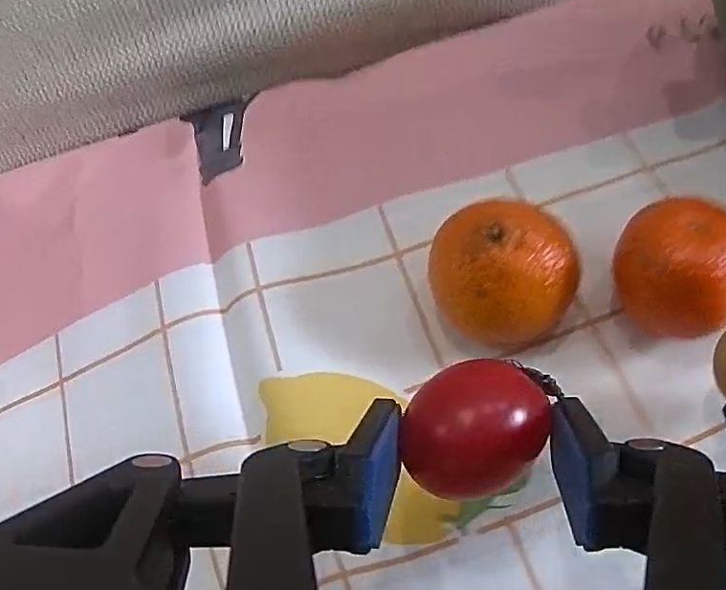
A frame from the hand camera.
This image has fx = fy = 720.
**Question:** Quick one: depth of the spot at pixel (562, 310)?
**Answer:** 20.8 centimeters

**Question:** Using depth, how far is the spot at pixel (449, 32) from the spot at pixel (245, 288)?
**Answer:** 18.0 centimeters

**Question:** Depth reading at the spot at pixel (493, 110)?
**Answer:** 27.8 centimeters

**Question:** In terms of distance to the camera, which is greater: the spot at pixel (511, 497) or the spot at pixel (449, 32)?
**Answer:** the spot at pixel (449, 32)

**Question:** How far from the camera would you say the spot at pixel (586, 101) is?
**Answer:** 27.3 centimeters

